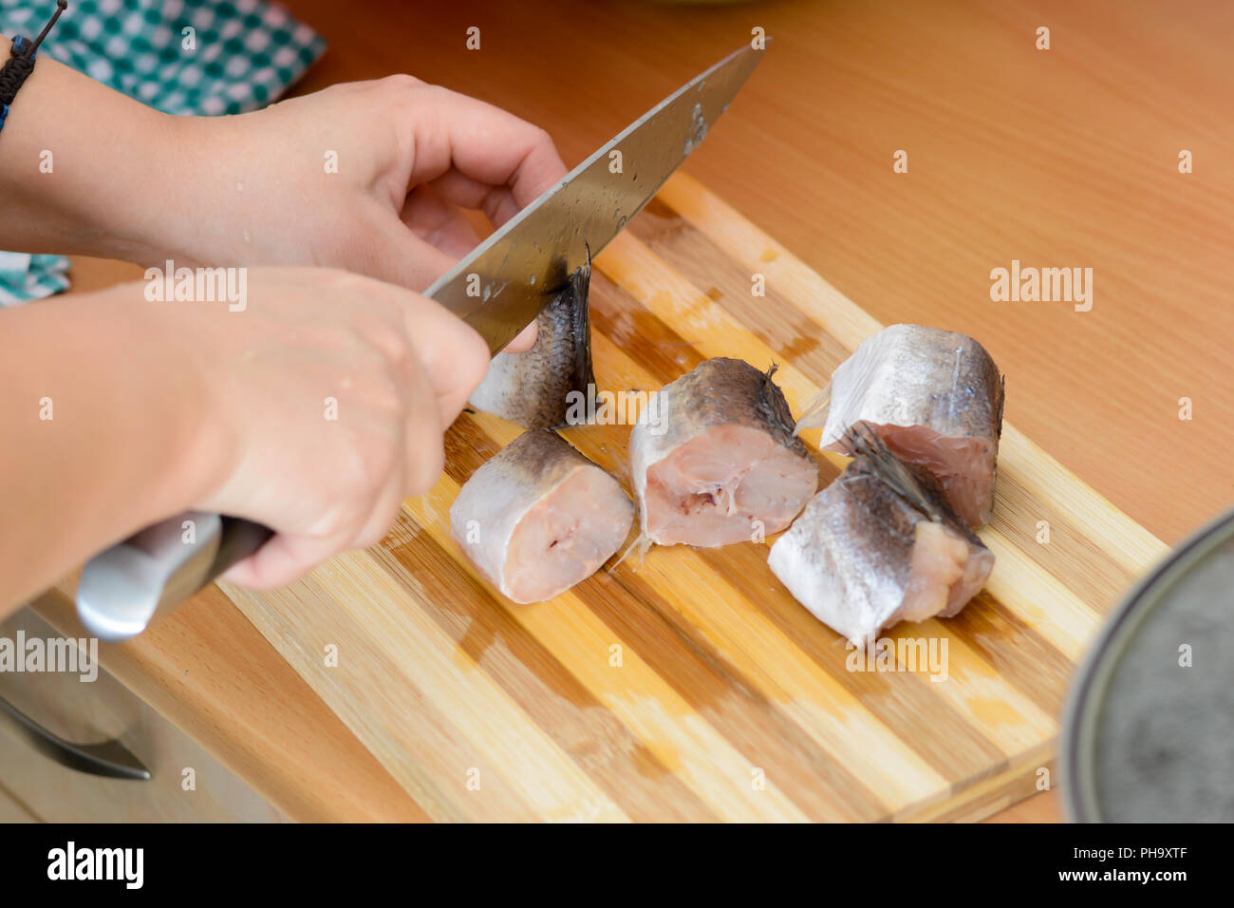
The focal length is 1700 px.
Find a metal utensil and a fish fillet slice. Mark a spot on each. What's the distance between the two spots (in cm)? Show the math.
Metal utensil: pixel (467, 294), depth ~ 54.0 cm
Fish fillet slice: pixel (879, 546), depth ~ 54.2 cm
Gap across the image ~ 15.4 cm
Depth gap = 54.2 - 54.0 = 0.2 cm
Straight-line distance = sqrt(gap across the image**2 + depth gap**2) = sqrt(15.4**2 + 0.2**2) = 15.4 cm
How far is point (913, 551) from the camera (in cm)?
53.8
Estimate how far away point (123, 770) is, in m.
0.594
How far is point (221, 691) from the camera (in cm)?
56.5
